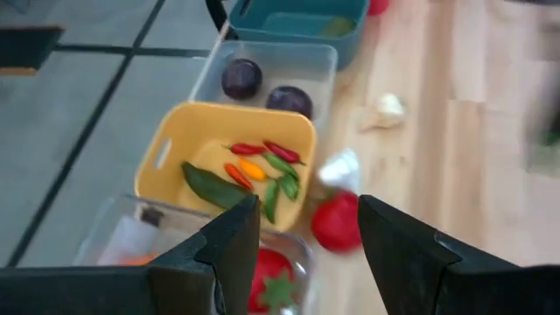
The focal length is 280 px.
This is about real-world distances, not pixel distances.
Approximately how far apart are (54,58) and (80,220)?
136.8 centimetres

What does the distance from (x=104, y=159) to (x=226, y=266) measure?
5.820 feet

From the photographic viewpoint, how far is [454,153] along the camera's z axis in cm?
36.0

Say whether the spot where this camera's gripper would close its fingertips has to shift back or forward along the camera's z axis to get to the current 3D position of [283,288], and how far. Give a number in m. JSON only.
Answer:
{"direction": "forward", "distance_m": 0.171}

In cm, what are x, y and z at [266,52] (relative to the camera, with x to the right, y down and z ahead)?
(-2.5, -16.7, 43.5)

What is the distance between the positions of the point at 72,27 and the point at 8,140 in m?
0.99

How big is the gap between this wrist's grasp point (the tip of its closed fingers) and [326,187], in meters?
0.23

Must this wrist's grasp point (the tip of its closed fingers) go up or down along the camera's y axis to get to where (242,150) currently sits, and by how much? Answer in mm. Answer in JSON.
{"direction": "up", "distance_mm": 33}

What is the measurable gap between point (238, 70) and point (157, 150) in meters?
0.16

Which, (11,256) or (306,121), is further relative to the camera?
(11,256)

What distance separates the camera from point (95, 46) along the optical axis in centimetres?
200.5

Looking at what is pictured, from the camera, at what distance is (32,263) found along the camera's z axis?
137.1 centimetres

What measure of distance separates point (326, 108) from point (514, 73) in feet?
0.87

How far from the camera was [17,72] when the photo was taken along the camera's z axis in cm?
204.1

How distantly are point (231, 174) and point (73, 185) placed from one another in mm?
1548

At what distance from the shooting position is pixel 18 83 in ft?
6.53

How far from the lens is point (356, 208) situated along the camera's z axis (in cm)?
29.8

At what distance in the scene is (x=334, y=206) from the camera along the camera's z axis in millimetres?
302

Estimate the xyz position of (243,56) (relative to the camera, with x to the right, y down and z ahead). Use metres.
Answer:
(-0.062, -0.165, 0.449)

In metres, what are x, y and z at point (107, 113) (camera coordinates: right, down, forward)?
(-1.061, -0.285, 1.699)

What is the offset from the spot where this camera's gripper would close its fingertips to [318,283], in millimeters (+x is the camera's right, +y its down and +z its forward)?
(31, 125, 219)

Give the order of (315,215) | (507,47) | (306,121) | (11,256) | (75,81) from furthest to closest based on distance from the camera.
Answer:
(75,81)
(11,256)
(507,47)
(306,121)
(315,215)

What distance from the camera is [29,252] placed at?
4.593 feet

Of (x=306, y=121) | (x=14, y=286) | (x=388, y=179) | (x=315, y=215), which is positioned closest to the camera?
(x=14, y=286)

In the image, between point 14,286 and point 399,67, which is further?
point 399,67

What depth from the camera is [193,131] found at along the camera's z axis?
1.344 ft
